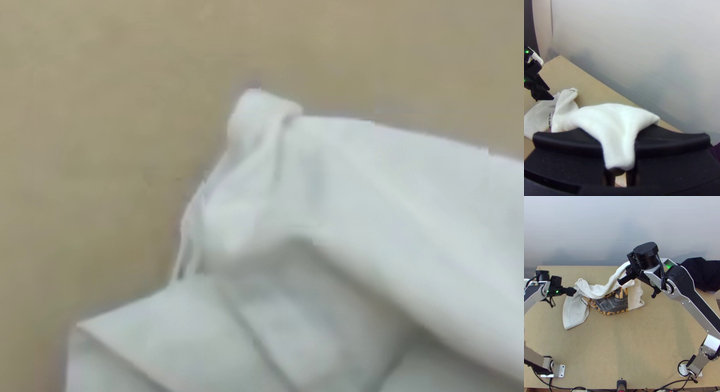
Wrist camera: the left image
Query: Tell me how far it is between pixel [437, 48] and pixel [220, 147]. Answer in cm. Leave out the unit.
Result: 13.4
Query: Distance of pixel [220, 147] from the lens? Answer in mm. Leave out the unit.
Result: 236
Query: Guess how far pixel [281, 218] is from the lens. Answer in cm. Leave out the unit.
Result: 14.5
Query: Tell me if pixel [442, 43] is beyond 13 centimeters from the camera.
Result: yes
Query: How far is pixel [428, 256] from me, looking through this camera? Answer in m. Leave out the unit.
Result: 0.132
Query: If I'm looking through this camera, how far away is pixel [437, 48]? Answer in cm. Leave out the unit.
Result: 29.7
